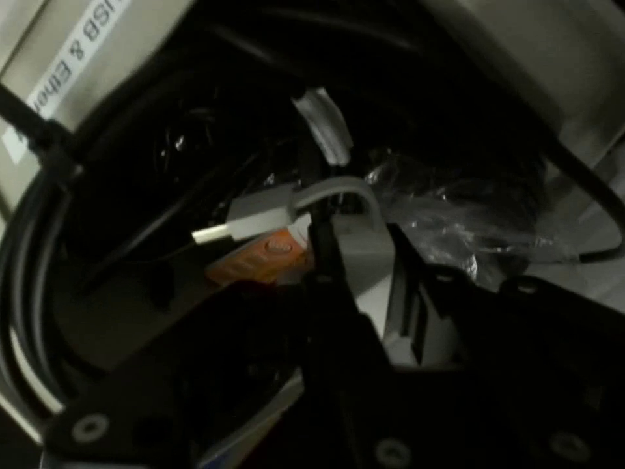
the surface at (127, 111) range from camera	13 cm
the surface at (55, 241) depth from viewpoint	14 cm
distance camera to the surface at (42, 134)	13 cm
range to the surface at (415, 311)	13 cm
